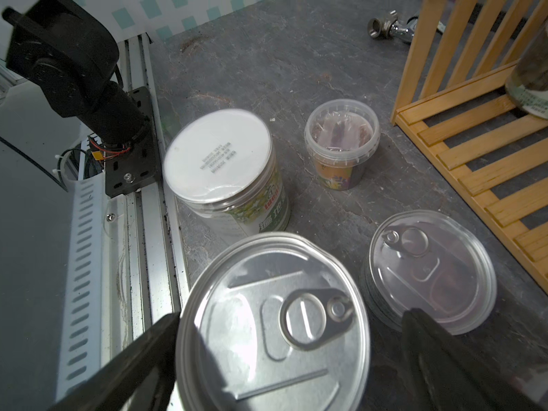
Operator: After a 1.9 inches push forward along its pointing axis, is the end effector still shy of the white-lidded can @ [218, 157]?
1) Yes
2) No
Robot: 1) Yes
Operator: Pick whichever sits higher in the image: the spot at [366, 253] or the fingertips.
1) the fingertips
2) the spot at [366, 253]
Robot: 2) the spot at [366, 253]
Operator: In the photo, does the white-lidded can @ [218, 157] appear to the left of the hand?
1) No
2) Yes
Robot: 2) Yes
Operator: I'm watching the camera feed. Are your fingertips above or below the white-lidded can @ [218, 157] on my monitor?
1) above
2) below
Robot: 2) below
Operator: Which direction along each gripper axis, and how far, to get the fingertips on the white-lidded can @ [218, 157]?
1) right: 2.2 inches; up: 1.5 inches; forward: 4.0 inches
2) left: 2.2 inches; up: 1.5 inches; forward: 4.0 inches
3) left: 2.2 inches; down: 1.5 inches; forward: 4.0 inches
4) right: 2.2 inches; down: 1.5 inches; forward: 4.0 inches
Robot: 2) left: 2.2 inches; up: 1.5 inches; forward: 4.0 inches
